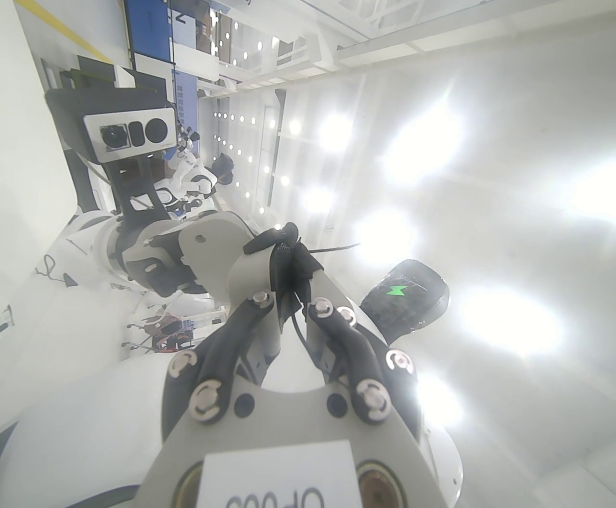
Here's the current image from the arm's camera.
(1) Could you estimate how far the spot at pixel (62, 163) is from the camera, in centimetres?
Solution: Maybe 52.6 cm.
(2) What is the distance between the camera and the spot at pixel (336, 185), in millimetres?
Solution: Roughly 4481 mm from the viewpoint.
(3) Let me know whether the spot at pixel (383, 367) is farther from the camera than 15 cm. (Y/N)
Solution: N
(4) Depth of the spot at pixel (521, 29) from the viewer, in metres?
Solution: Its depth is about 2.347 m.
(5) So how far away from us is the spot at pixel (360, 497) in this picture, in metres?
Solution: Maybe 0.047 m.
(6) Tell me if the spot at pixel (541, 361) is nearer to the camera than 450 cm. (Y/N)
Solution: Y
